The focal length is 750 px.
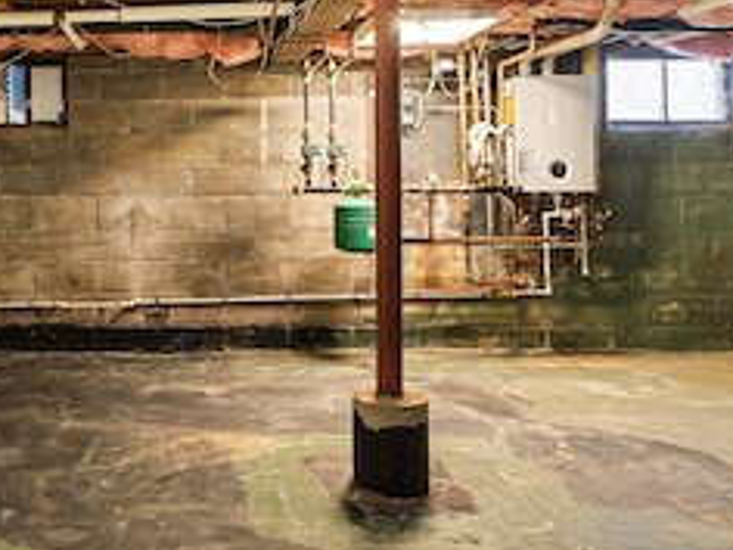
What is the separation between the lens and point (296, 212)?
17.2 ft

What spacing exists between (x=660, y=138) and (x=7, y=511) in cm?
499

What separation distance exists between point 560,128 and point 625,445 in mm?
2145

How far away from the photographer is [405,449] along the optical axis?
9.43 feet

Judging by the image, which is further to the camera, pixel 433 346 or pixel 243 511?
pixel 433 346

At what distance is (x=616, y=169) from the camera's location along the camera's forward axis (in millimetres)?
5842

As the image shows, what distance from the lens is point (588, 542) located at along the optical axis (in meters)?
2.74

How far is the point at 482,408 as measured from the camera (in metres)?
4.20

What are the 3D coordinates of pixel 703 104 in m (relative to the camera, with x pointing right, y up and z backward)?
(2.15, 1.23, -6.01)

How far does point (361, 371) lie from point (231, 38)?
2174 millimetres

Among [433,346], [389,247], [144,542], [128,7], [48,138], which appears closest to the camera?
[144,542]

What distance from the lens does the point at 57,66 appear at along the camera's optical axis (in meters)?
4.62

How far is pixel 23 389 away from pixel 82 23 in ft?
6.95

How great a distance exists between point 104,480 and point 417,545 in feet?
3.65

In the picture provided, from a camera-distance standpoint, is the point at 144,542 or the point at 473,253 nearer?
the point at 144,542

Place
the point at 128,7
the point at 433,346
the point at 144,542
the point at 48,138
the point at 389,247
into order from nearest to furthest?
the point at 144,542
the point at 389,247
the point at 128,7
the point at 48,138
the point at 433,346

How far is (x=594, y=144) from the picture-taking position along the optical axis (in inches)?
206

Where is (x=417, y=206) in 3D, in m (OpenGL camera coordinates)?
(0.27, 0.50, -5.46)

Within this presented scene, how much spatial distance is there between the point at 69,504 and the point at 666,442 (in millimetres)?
2588

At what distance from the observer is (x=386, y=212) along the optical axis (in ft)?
9.54

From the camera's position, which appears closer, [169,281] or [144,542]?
[144,542]

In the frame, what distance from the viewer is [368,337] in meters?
5.48

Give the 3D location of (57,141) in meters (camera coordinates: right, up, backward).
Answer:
(-2.10, 0.91, -4.68)
